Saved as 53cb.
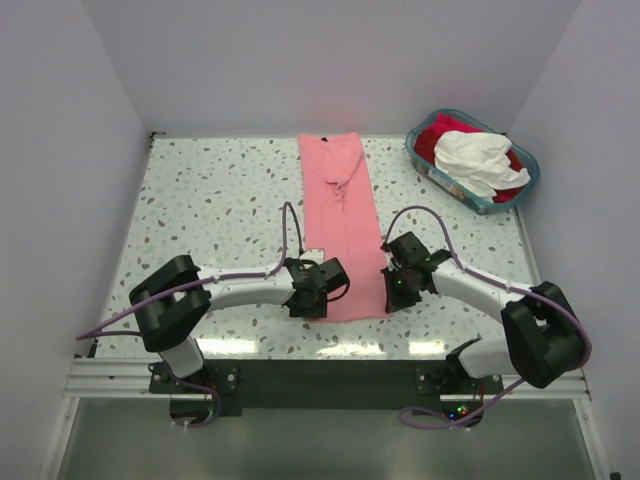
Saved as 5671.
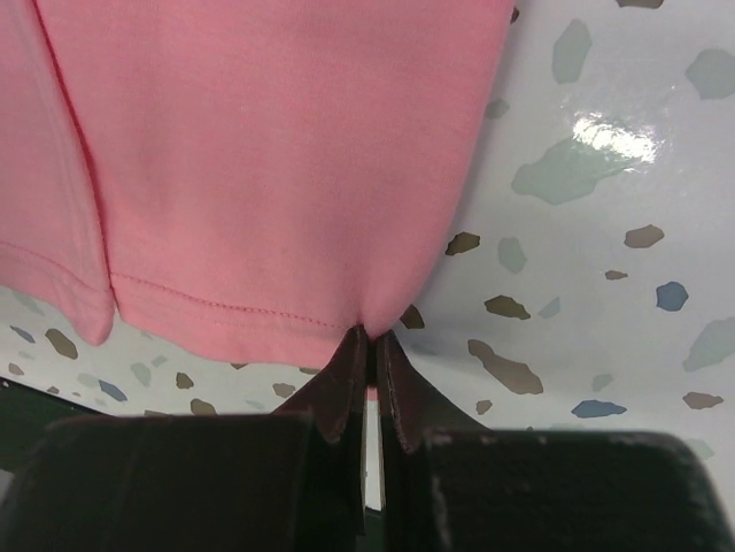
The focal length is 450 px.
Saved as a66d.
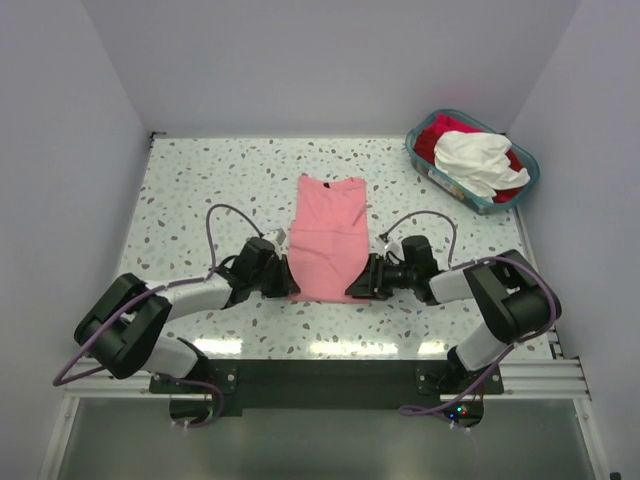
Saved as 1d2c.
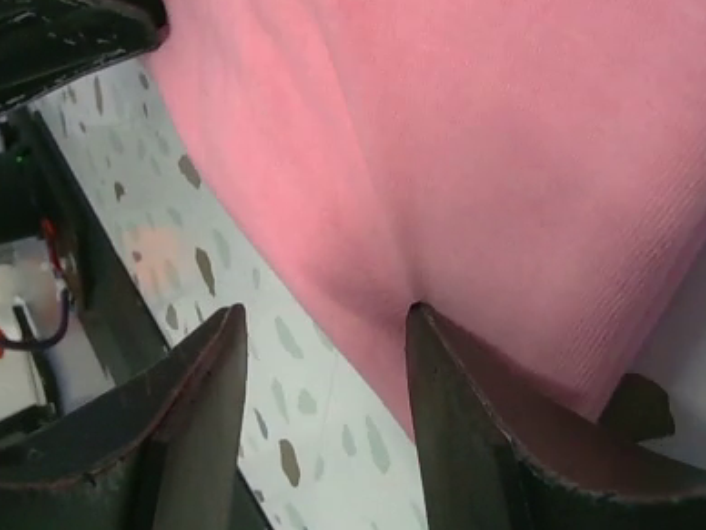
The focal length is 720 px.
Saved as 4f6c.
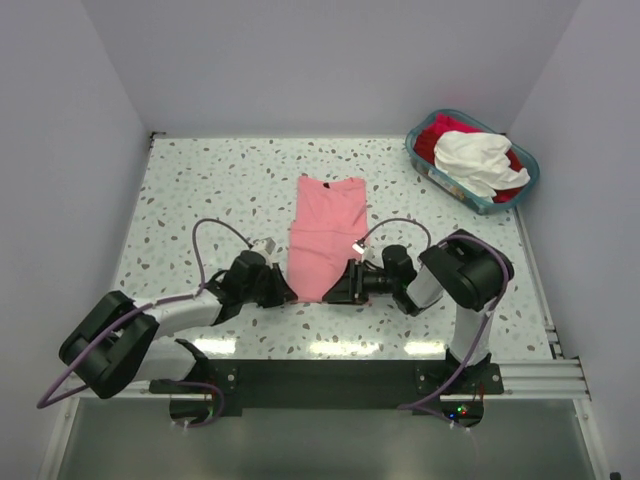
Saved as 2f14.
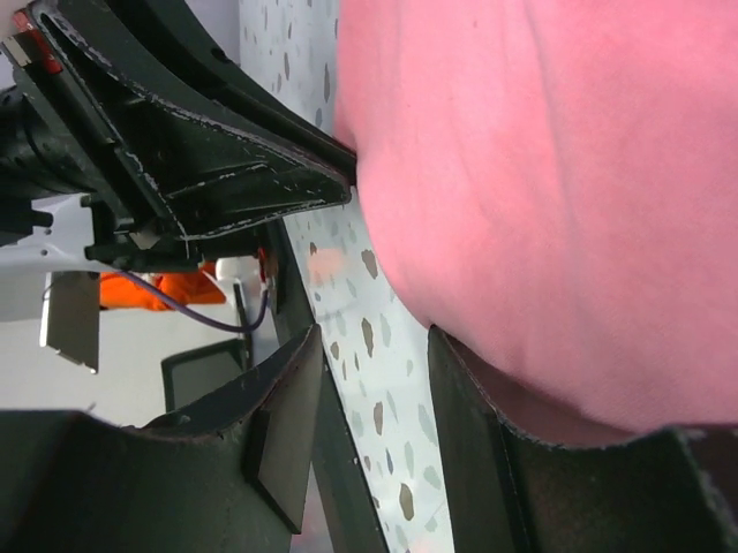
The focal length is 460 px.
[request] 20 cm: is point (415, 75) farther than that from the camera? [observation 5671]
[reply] No
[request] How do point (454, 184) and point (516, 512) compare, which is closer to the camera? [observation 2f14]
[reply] Point (516, 512)
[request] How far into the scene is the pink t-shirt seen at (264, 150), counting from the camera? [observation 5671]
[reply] Approximately 11.6 cm
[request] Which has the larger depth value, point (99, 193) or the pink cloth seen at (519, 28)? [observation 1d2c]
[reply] Point (99, 193)
